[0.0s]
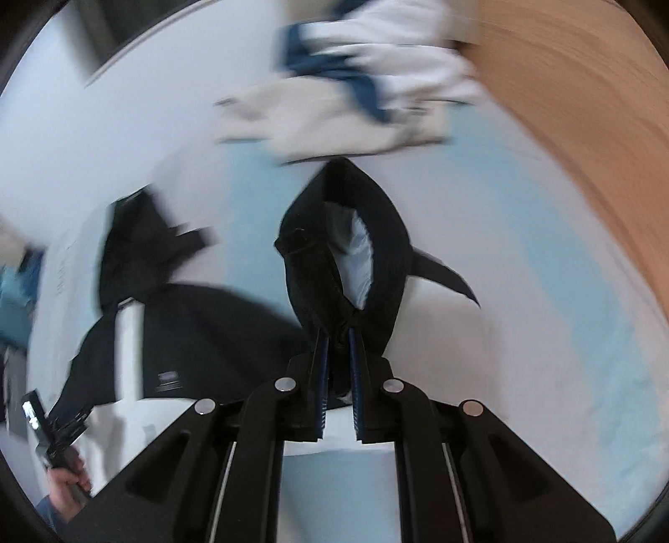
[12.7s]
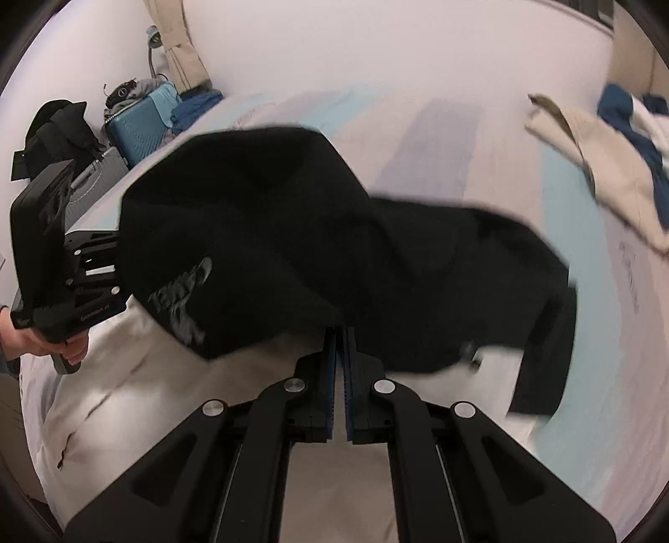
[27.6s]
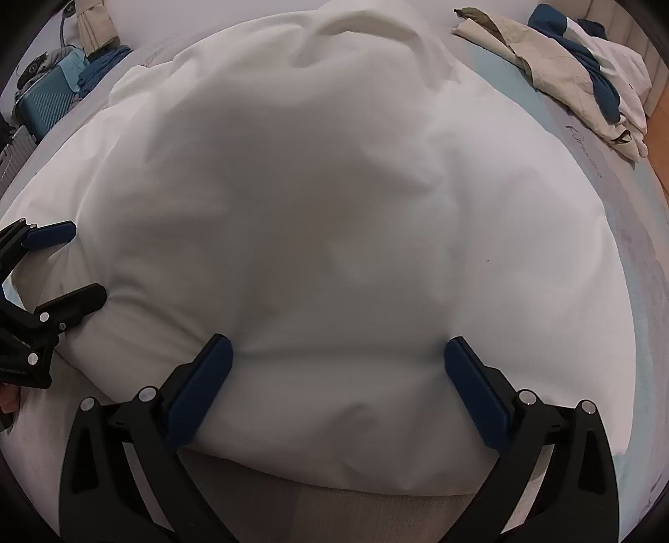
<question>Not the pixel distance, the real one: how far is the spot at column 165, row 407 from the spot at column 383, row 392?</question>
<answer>0.084 metres</answer>
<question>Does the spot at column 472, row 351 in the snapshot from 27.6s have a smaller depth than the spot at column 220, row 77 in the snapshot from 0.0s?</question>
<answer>yes</answer>
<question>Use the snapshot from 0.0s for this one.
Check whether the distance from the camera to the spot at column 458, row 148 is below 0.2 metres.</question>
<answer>no</answer>
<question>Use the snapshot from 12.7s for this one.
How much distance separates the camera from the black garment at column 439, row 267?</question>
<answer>0.204 metres</answer>
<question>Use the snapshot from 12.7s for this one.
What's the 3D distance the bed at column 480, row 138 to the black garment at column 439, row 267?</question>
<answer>0.382 metres</answer>
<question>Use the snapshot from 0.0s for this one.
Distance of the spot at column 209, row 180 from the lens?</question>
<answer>0.481 metres</answer>
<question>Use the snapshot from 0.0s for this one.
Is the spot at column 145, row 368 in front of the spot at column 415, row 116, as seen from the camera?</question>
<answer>yes</answer>
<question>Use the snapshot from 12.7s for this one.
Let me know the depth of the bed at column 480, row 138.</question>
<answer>0.405 metres</answer>
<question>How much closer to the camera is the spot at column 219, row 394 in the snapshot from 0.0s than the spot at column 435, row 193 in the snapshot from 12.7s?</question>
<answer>0.073 metres</answer>
